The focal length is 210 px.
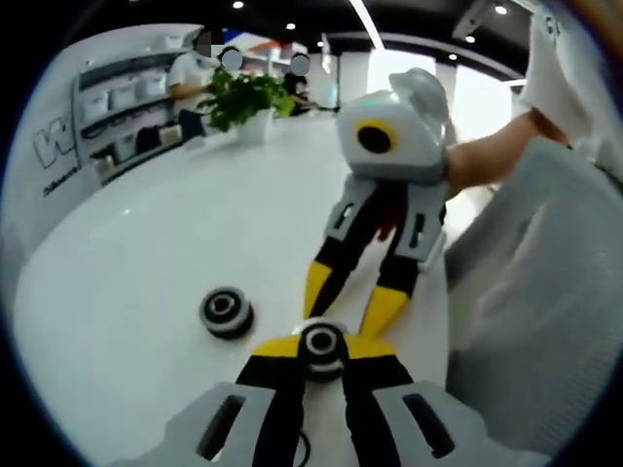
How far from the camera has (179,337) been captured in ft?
0.421

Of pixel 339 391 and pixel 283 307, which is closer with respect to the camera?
pixel 339 391

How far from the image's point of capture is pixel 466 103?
3.043 metres

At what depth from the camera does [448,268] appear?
0.718ft

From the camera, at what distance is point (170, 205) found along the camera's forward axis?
12.22 inches

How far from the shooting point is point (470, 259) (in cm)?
19.0

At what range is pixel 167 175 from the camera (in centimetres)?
47.0

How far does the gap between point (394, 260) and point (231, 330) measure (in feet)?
0.399

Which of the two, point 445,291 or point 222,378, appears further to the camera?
point 445,291

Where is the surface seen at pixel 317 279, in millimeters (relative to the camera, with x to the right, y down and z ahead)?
(0, 30, 149)

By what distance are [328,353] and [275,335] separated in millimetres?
48

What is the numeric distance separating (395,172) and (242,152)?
1.920 feet

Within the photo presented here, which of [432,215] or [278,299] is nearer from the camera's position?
[432,215]

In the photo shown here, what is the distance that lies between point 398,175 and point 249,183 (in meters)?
0.304

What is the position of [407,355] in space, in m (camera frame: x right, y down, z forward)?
(0.066, 0.087, 0.125)

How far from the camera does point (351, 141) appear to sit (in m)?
0.127

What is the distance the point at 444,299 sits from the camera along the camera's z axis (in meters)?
0.164

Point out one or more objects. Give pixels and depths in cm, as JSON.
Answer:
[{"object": "potted plant", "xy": [244, 96], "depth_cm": 54.5}, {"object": "wheel", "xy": [321, 348], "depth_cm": 11.5}]
